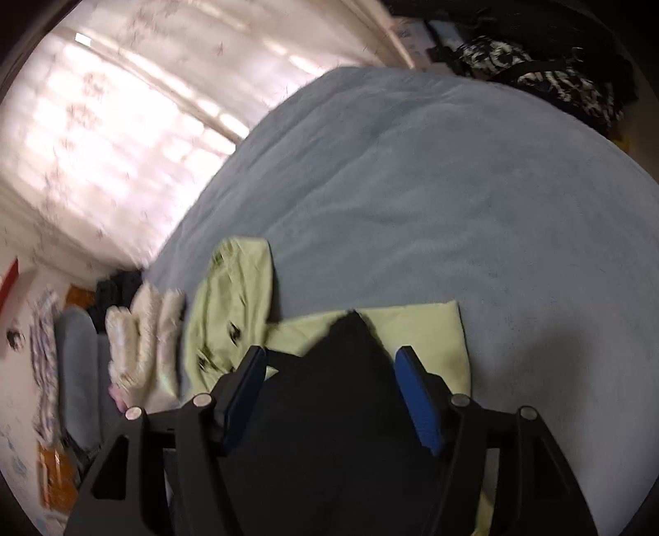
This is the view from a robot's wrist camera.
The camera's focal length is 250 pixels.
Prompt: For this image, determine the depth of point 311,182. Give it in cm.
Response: About 42.1 cm from the camera.

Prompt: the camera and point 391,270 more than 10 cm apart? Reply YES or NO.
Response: YES

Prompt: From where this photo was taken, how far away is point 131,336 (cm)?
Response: I'd say 46.0 cm.

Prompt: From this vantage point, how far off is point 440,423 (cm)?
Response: Approximately 6.1 cm.

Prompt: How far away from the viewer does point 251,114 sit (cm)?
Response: Depth: 87.6 cm.

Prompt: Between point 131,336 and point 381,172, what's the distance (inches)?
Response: It's about 24.9 in.

